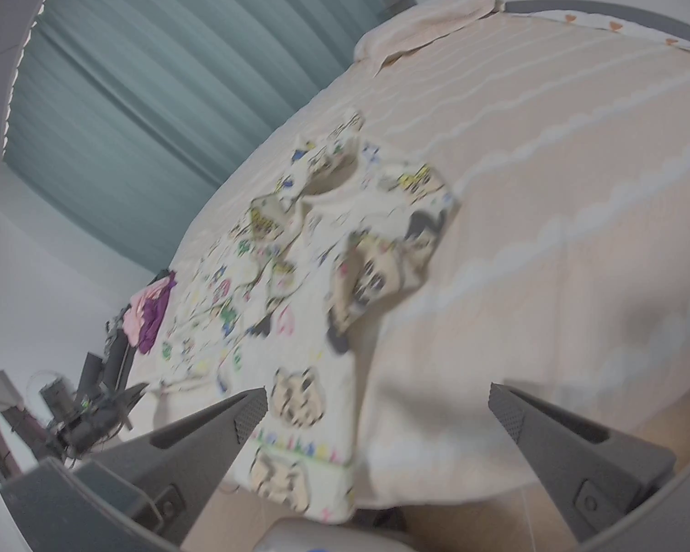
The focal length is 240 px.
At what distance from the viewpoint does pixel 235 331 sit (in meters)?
0.248

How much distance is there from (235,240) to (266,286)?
10.42 inches

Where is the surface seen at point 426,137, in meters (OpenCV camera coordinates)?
(0.083, -0.146, 0.217)

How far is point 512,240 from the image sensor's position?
0.116 m

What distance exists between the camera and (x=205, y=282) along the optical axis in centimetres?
46.6

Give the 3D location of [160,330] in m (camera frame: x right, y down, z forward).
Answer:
(-0.595, 0.171, 0.648)

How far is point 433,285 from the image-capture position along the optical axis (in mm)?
134

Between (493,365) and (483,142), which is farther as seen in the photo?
(483,142)

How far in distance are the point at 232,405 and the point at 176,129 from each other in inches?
80.03

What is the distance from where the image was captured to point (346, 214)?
0.215 metres

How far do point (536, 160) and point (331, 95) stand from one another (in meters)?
0.831

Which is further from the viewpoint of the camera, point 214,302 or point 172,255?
point 172,255

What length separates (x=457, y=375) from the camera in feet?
0.346

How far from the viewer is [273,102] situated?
1.307 metres

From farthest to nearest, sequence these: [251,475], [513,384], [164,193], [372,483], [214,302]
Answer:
[164,193] → [214,302] → [251,475] → [372,483] → [513,384]

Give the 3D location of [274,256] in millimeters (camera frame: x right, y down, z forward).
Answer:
(-77, -21, 255)

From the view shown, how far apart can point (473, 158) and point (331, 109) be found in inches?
21.60

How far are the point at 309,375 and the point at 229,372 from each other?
10.6 cm

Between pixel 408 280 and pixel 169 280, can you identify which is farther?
pixel 169 280

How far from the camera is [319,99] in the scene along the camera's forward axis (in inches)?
33.26

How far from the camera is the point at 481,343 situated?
0.105 m

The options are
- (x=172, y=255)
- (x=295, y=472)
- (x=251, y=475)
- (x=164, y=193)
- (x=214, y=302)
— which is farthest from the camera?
(x=172, y=255)

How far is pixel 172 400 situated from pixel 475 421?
1.452ft
